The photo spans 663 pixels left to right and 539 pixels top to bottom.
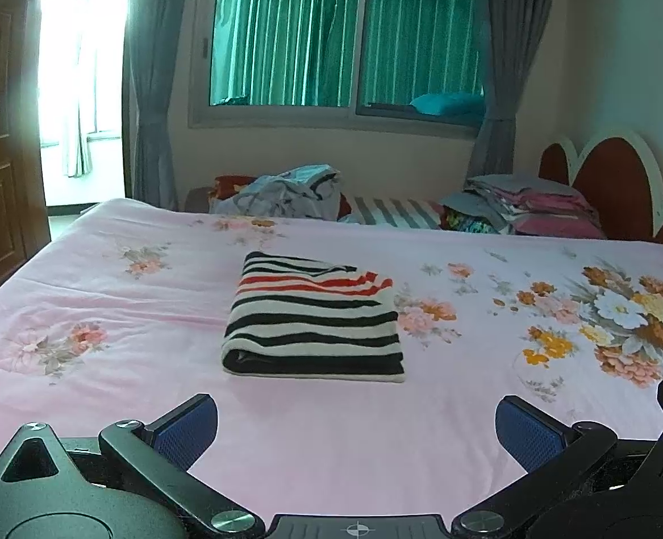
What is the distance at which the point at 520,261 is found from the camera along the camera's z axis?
2.869 feet

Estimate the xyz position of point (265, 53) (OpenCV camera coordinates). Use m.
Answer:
(-0.393, -1.237, 2.190)

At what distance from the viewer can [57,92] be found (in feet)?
9.910

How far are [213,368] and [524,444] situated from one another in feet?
1.427

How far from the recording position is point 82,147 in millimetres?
3253

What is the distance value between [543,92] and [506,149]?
0.453m

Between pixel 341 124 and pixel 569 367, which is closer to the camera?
pixel 569 367

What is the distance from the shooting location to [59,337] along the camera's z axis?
497mm

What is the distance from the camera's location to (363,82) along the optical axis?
7.236ft

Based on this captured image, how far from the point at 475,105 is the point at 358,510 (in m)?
2.470

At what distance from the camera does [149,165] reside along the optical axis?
2.030 metres

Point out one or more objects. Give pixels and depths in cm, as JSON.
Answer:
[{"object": "pink floral bed sheet", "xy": [132, 301], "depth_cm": 60.1}]

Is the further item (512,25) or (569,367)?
(512,25)

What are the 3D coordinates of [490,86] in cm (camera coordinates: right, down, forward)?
(86.0, -103.0, 208.4)

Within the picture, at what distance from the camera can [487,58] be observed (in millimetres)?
2004

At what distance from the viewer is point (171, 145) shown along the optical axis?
83.43 inches

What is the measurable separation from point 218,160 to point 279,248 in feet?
5.017

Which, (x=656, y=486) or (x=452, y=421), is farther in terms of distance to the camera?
(x=452, y=421)
